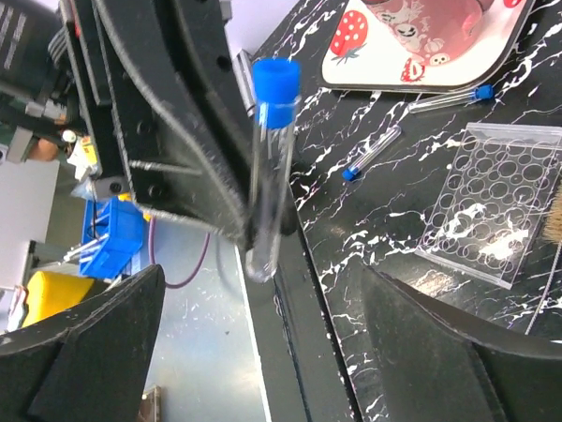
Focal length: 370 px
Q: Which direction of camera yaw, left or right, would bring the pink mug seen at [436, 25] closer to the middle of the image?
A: Right
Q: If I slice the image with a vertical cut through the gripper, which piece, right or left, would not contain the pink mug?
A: Left
